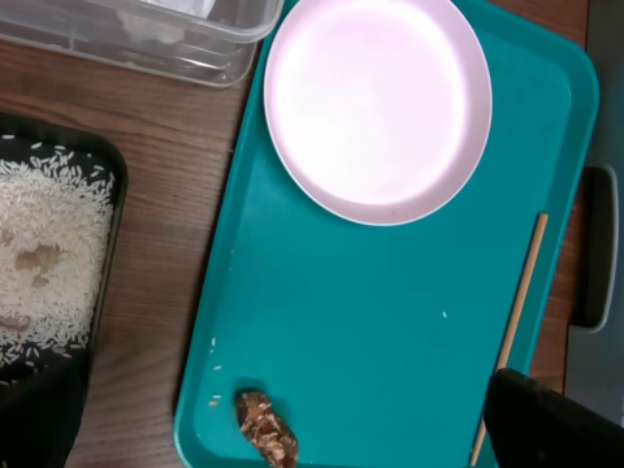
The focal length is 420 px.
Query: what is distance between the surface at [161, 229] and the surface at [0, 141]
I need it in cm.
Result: approx. 11.3 centimeters
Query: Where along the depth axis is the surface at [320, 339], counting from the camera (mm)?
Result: approx. 339 millimeters
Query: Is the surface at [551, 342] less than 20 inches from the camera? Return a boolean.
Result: true
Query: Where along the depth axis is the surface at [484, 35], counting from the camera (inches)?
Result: approx. 14.3 inches
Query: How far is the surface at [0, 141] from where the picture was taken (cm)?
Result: approx. 25.2 centimeters
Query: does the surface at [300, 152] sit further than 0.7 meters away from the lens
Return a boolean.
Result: false
